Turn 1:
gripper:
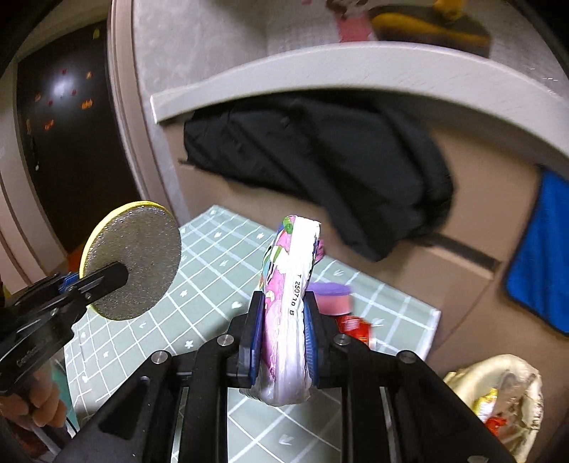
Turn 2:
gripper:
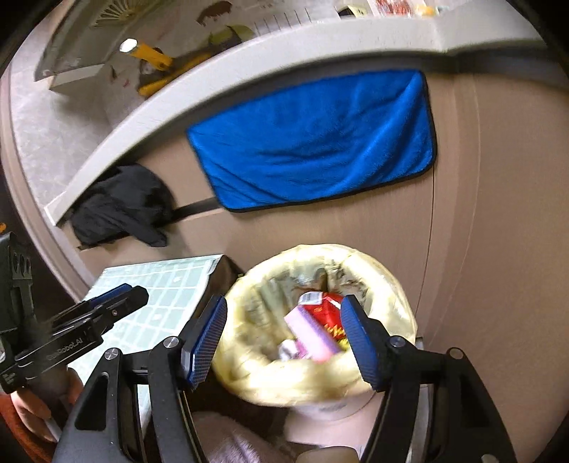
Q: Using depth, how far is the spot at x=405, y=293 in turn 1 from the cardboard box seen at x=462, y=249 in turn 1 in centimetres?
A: 12.4
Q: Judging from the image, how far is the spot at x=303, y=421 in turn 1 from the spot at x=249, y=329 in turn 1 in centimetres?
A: 20.0
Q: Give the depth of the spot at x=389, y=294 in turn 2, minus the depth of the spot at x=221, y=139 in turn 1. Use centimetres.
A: -16.6
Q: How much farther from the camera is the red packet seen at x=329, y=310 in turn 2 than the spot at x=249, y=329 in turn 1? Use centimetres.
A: 23.8
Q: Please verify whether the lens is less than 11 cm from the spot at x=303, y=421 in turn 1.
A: No.
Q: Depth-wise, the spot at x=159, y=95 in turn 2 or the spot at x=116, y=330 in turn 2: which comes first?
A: spot at x=159, y=95 in turn 2
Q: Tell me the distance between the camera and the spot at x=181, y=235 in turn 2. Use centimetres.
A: 45.0
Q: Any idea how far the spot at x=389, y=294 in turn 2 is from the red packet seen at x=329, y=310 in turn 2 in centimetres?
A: 10.8
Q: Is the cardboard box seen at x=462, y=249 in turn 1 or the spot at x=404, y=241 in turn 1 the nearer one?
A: cardboard box seen at x=462, y=249 in turn 1
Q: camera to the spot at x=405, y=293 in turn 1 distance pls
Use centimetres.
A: 30.6
